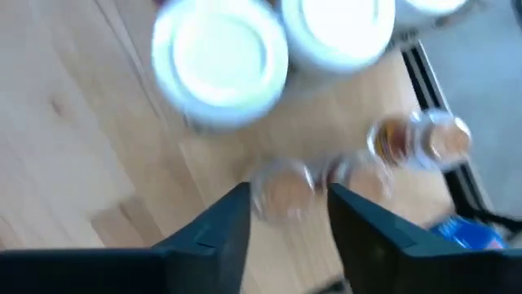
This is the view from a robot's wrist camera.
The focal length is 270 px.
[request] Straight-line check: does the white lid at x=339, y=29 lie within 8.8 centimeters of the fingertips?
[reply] Yes
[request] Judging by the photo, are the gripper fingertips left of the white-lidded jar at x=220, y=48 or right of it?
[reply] right
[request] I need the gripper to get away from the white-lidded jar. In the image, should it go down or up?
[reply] down
